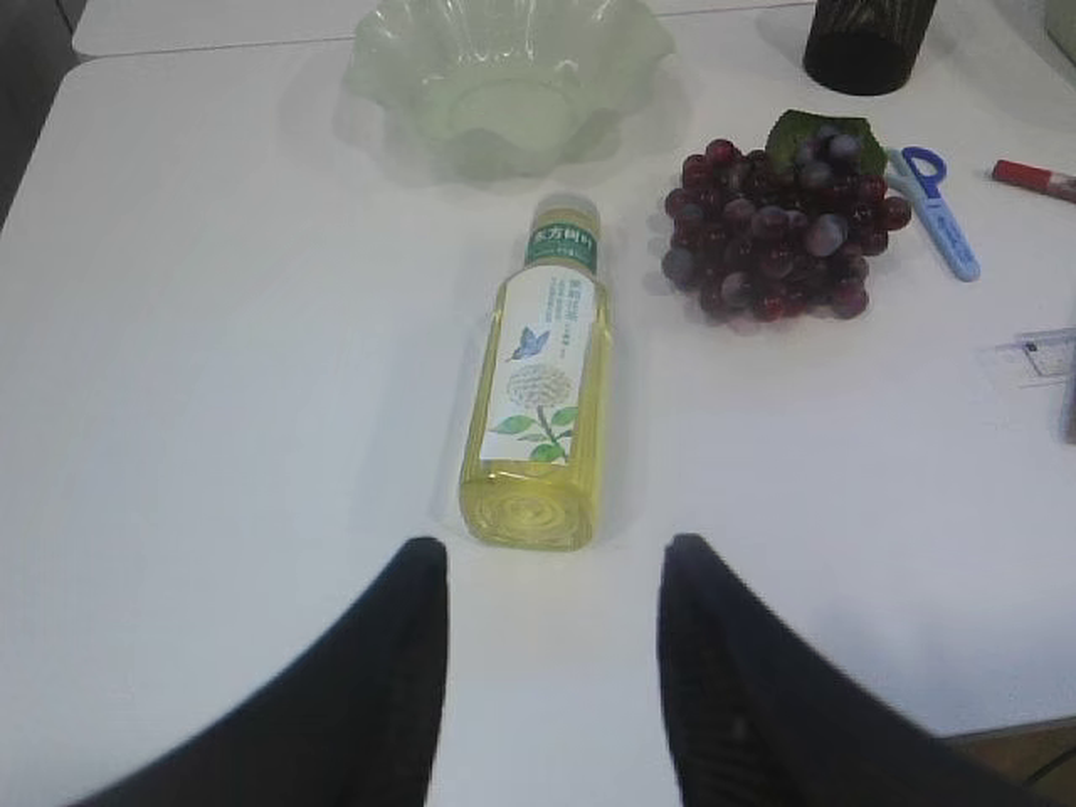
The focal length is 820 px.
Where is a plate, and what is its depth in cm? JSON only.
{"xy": [505, 84], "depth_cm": 61.8}
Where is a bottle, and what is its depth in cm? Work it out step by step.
Location: (543, 377)
Opposite edges: (480, 367), (609, 378)
Apparent size = sqrt((609 - 480)**2 + (378 - 367)**2) = 129 px
Actual size ~ 6.2 cm
Depth = focal length * actual size / apparent size = 820 * 6.2 / 129 = 39.4 cm
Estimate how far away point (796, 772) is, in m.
0.07
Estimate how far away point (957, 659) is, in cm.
35.6
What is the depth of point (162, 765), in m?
0.07
